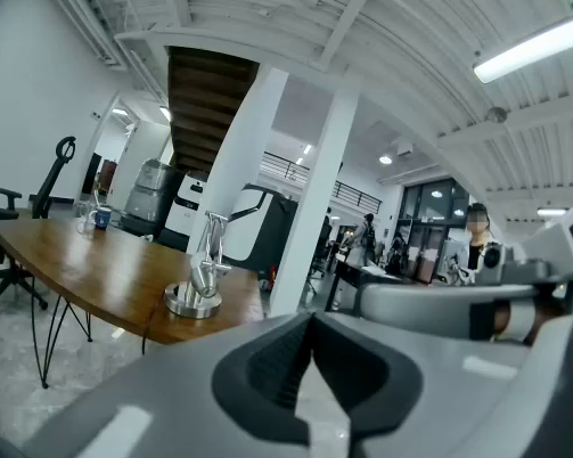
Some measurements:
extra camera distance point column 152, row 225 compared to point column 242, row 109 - 2.0 feet
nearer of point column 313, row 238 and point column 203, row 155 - point column 313, row 238
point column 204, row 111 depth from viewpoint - 7.1 feet
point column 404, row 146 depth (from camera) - 14.8 feet
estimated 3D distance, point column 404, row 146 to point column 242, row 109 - 17.9 feet
